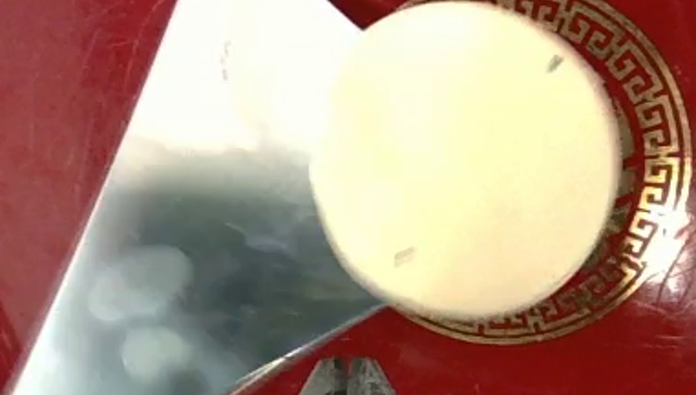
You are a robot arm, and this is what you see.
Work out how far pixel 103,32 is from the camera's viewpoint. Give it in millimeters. Roughly 169 mm from the viewpoint.
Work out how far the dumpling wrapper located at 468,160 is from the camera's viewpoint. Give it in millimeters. Roughly 143 mm from the viewpoint.
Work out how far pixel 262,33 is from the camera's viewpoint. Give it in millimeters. Roughly 158 mm from the viewpoint.
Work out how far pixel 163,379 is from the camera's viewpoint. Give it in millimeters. Roughly 177 mm from the viewpoint.
